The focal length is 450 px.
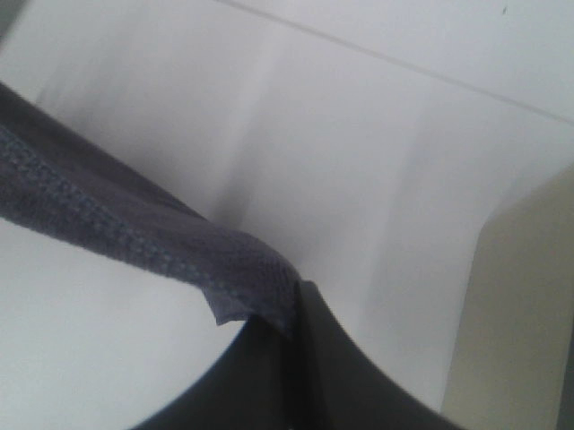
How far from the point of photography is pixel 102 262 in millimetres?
424

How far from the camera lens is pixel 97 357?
0.404m

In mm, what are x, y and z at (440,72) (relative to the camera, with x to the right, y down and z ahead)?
(155, -128, 455)

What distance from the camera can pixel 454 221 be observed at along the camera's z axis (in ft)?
1.382

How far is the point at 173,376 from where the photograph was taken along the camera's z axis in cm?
39.8

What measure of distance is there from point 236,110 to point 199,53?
7.6cm

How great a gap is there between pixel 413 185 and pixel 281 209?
12.9cm

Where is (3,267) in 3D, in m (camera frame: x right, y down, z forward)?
(-0.267, 0.064, 0.426)

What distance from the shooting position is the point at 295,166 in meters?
0.439

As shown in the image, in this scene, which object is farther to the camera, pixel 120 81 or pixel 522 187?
pixel 120 81

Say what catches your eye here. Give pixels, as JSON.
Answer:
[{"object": "towel", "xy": [117, 225]}]

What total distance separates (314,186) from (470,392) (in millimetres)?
219

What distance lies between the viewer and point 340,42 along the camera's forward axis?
46.6cm

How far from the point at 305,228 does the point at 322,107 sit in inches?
4.94

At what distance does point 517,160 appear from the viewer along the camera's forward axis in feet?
1.416

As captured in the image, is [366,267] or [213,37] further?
[213,37]

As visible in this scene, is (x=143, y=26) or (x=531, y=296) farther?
(x=143, y=26)

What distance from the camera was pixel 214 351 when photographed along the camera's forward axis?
0.401 meters
